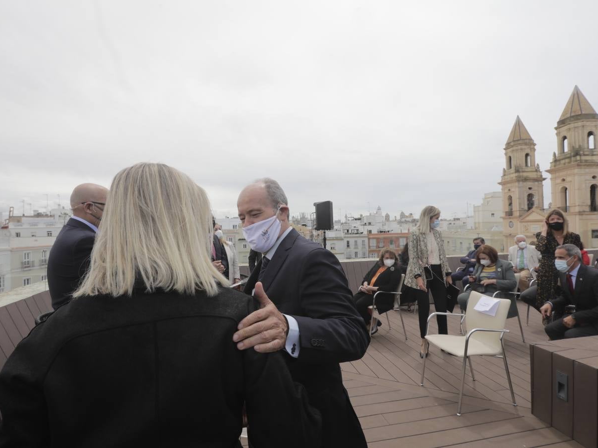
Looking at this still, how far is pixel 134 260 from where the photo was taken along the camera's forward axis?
762 millimetres

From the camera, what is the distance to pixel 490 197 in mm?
67238

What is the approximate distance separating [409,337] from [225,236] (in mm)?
3732

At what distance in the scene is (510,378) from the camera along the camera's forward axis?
3120mm

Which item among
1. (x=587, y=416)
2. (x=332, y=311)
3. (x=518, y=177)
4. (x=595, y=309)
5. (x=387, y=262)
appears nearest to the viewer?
(x=332, y=311)

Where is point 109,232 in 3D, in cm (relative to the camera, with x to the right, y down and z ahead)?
(-45, 2, 82)

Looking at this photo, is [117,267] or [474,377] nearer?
[117,267]

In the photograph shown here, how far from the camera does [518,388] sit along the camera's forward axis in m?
3.17

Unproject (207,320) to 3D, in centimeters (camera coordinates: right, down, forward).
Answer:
(-20, 21, 75)

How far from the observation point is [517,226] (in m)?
55.0

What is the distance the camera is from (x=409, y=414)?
8.92 feet

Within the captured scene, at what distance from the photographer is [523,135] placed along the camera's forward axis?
199 feet

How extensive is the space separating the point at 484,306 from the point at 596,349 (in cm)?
98

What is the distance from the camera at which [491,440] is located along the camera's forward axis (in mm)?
2363

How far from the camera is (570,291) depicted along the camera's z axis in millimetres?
3600

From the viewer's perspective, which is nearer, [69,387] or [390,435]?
[69,387]

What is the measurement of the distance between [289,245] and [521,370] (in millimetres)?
3489

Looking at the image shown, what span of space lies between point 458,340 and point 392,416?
3.47ft

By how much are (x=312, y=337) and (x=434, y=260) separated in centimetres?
336

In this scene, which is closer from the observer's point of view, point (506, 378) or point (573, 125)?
point (506, 378)

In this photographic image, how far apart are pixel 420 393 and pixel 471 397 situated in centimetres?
41

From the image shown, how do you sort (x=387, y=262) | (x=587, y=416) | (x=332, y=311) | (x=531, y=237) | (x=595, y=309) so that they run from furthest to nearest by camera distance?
(x=531, y=237), (x=387, y=262), (x=595, y=309), (x=587, y=416), (x=332, y=311)

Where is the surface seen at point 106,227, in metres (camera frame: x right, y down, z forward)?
(-0.46, 0.01, 0.84)
